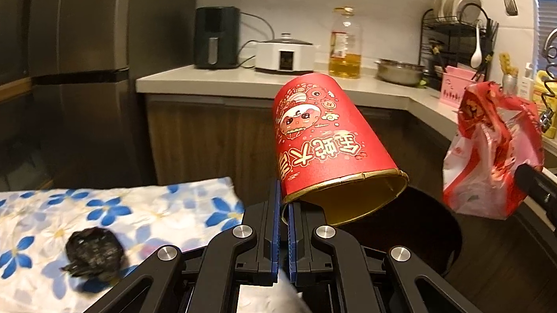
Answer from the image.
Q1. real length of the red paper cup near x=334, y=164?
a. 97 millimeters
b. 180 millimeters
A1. a. 97 millimeters

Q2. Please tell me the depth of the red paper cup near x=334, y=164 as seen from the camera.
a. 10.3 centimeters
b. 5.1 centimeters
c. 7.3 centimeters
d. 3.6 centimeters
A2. a. 10.3 centimeters

